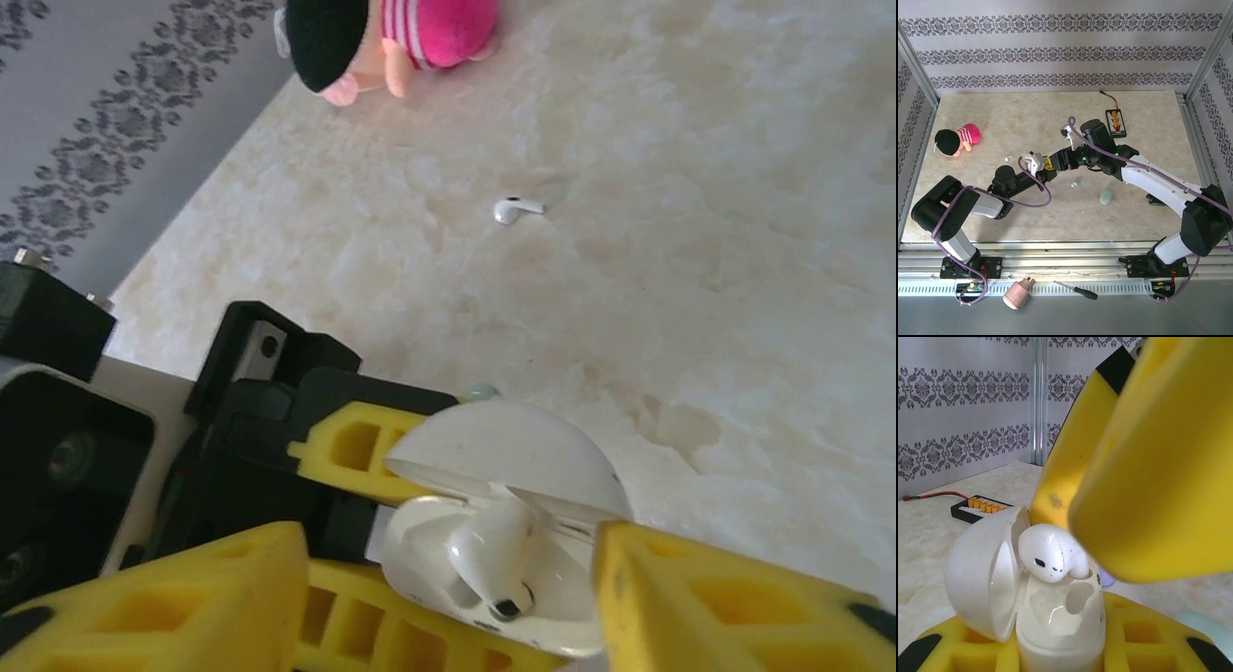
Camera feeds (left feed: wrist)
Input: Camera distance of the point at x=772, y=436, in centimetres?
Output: I'd estimate 25.0 cm.
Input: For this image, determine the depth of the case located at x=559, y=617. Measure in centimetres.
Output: It's 9.3 cm away.
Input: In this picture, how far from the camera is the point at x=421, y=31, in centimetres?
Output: About 41.1 cm from the camera.
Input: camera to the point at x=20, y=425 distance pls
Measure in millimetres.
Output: It's about 79 mm away.
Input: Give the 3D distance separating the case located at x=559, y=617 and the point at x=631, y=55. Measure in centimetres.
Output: My estimate is 38.3 cm.
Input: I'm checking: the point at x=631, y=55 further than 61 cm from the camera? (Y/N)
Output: N
